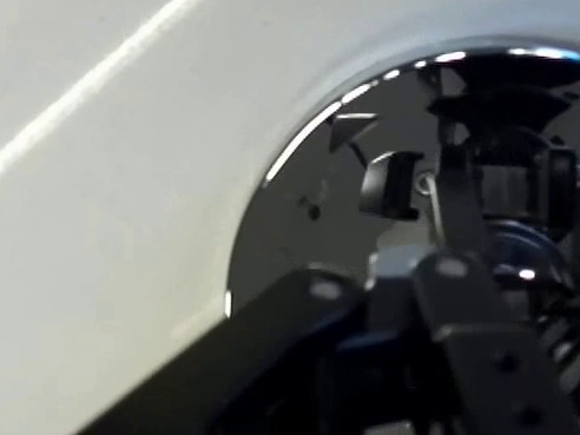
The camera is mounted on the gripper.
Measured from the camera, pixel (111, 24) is 201 mm away.
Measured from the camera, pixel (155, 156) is 220 mm away.
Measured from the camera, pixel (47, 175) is 225 mm away.
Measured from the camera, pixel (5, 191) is 228 mm away.
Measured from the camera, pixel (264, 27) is 199 mm away.
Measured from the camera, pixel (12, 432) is 276 mm away.
